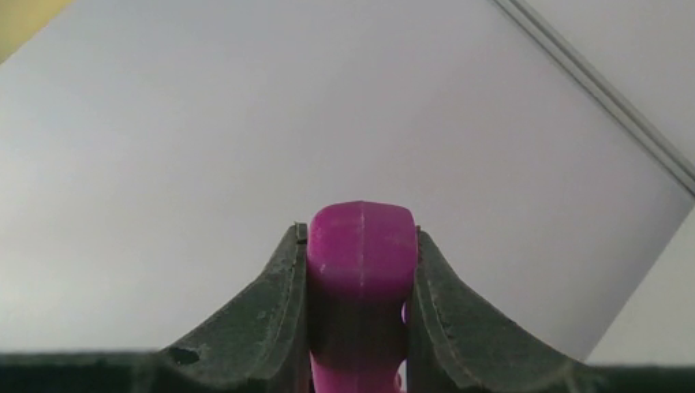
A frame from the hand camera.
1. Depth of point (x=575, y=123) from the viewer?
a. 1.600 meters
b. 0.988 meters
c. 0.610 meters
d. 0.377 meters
b
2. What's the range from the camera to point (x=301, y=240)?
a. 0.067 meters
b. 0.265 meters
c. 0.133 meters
c
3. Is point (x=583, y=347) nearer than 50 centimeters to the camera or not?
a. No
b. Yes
a
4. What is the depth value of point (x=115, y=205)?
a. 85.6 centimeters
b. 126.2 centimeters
a
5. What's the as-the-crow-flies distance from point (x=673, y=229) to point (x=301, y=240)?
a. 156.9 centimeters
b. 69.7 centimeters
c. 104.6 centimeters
c
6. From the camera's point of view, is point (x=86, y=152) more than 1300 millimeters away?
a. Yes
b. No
b
